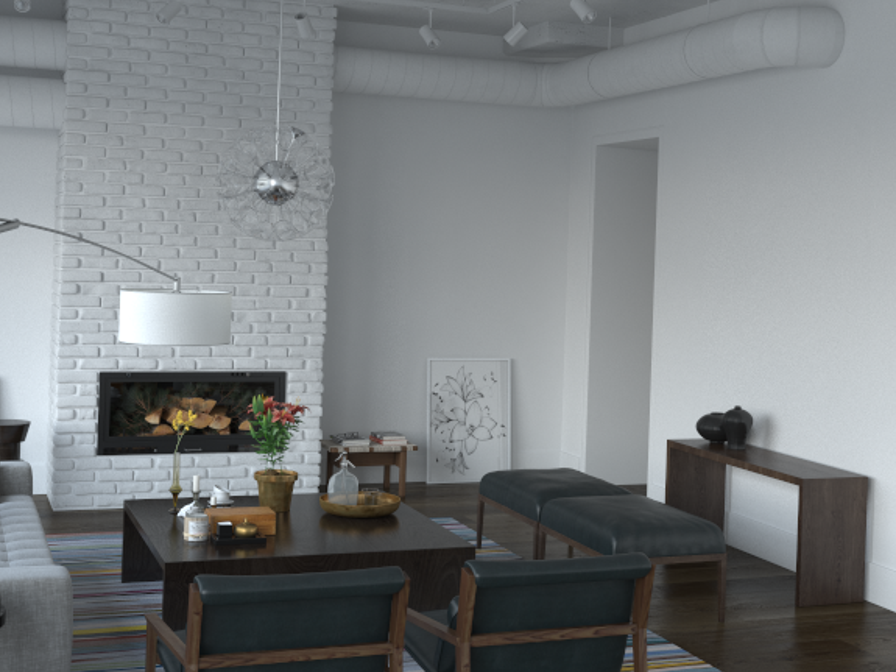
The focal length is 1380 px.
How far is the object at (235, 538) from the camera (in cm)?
584.5
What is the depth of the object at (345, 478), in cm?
655.9
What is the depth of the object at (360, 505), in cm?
655.4
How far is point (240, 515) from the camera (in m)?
5.973
